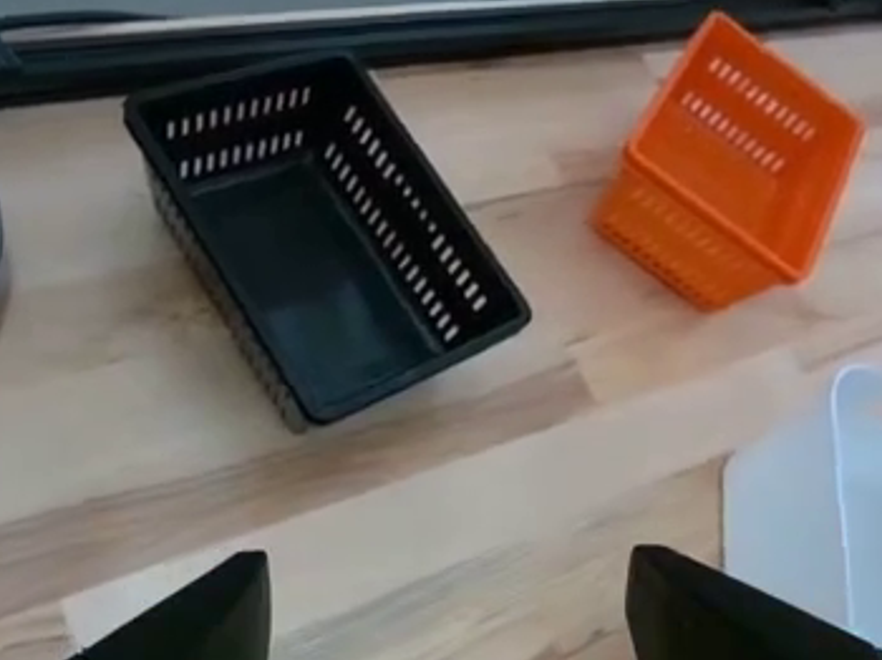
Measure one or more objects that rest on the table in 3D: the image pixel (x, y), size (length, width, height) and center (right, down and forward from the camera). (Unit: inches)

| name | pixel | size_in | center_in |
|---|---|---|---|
| black plastic basket | [343, 270] | [6.2, 4.6, 2.3] | [-2.3, -1.4, 14.4] |

